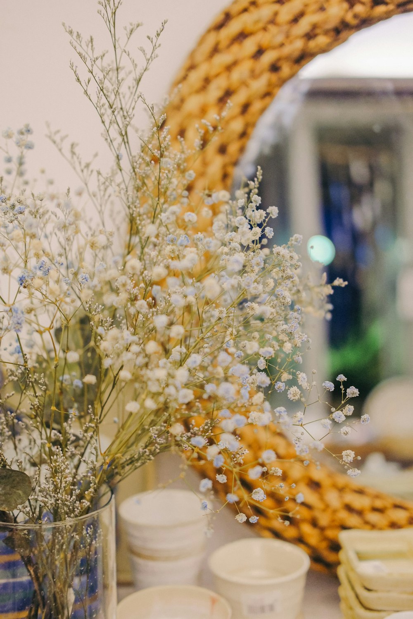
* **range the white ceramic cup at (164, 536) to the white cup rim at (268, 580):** 8.9 cm
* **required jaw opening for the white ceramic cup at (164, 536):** 7.6 cm
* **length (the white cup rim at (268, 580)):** 8.2 cm
